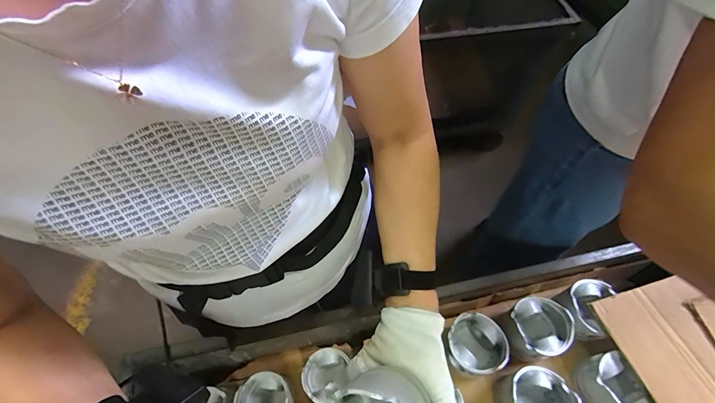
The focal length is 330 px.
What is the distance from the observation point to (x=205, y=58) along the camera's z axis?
0.570 ft

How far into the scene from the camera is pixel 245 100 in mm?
194

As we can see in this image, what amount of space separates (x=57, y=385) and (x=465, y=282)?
1.768ft

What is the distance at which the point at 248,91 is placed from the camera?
0.194 m

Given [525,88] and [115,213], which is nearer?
[115,213]

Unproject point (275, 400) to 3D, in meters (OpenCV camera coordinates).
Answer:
(-0.154, 0.372, 0.619)

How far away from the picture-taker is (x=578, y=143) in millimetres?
467

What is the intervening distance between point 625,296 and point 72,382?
735 mm

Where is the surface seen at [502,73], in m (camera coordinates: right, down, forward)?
(0.600, -0.531, 1.362)

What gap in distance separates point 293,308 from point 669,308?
58.2cm

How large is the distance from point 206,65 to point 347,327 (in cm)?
54.3

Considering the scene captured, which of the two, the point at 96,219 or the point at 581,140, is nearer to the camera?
the point at 96,219

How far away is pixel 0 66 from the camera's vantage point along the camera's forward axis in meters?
0.132

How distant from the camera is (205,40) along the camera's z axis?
16.9cm

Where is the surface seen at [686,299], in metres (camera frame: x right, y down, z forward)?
(0.513, 0.152, 0.516)

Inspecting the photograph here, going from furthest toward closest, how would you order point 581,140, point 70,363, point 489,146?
point 489,146, point 581,140, point 70,363

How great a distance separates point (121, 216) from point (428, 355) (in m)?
0.302

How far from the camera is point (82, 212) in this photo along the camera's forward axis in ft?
0.626

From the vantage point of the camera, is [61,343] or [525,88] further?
[525,88]

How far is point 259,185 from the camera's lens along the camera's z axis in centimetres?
23.2

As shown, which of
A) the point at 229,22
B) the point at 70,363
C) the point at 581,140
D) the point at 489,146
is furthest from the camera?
the point at 489,146

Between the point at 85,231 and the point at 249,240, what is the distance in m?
0.121

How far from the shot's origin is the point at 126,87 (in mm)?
153
